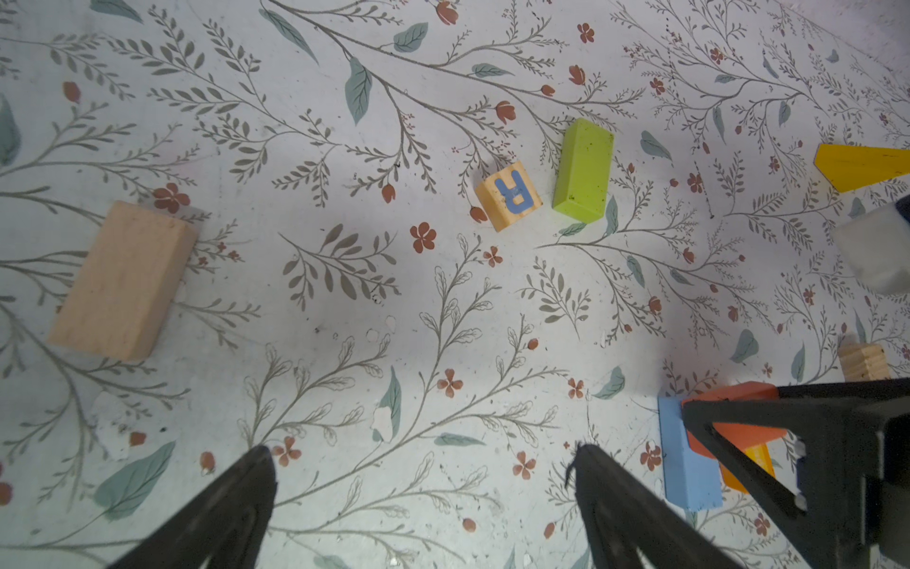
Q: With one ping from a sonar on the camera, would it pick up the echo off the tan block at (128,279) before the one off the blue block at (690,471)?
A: yes
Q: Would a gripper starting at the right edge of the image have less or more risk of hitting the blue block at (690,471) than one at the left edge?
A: more
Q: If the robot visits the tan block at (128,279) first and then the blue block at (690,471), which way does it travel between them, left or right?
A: right
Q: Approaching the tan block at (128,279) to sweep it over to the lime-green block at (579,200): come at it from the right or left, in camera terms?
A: left
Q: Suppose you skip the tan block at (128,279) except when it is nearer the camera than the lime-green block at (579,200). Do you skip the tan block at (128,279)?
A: no
